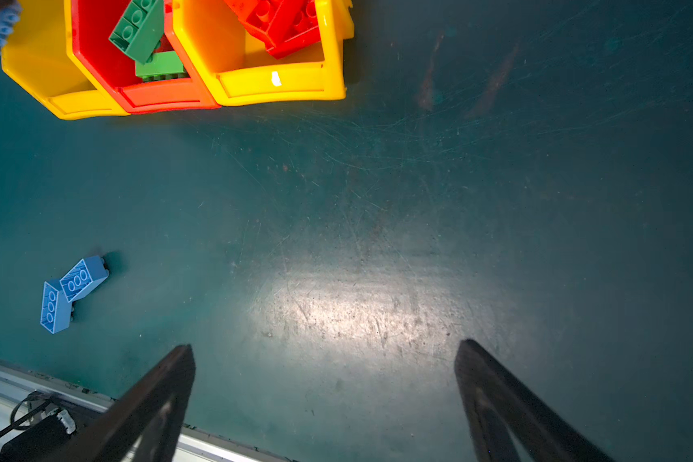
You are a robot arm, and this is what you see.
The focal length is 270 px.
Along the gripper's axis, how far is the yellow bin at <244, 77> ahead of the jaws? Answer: 18.3 cm.
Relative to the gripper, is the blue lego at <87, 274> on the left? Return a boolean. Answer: True
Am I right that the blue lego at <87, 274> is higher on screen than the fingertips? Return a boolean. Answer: True.
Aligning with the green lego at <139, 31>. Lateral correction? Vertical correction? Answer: Left 15.5 cm and up 10.8 cm.
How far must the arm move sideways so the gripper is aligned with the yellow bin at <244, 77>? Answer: Left 5.3 cm.
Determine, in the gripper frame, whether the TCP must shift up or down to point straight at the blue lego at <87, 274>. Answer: Down.
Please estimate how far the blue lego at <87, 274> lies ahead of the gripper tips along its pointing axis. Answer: 21.4 cm.
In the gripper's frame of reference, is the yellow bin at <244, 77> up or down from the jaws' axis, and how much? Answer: Up 7.5 cm.
